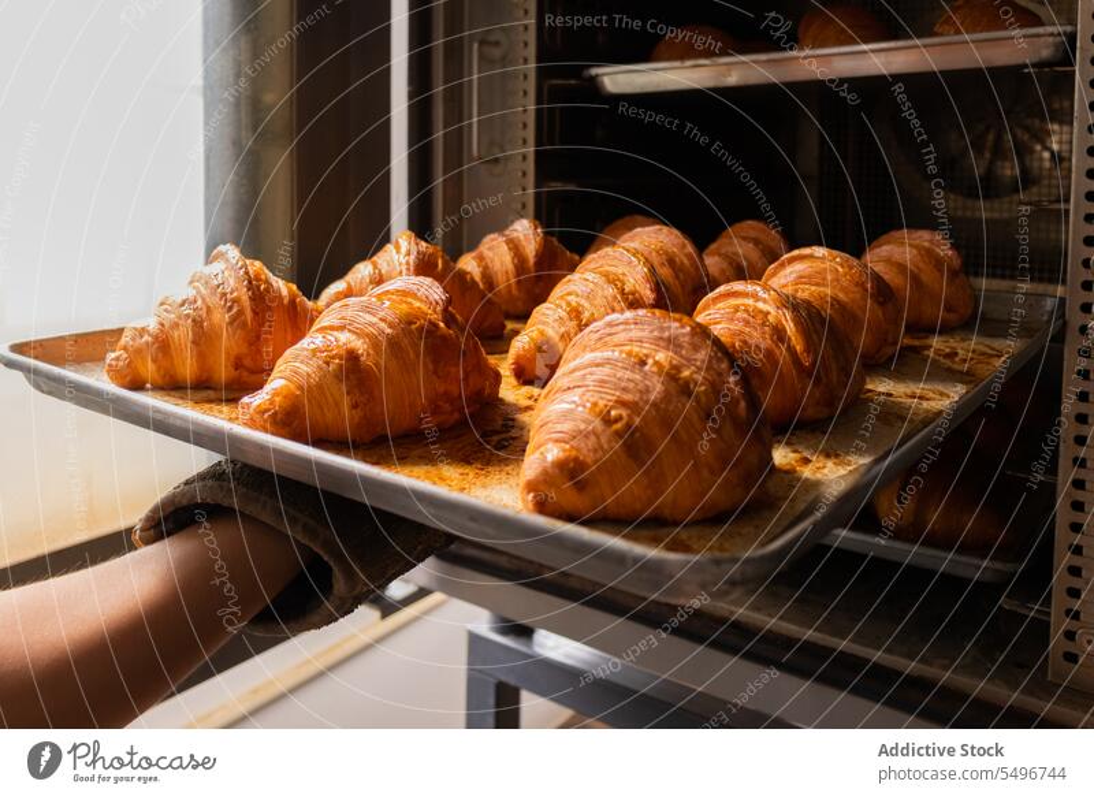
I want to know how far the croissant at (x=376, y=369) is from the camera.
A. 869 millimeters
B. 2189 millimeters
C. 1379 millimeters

A

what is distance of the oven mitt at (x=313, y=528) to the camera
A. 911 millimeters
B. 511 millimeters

A

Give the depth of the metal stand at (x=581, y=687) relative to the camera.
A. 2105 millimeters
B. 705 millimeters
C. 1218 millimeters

C

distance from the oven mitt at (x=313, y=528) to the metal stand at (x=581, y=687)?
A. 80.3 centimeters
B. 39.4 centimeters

B

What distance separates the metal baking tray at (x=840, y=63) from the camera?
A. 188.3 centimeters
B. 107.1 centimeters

B

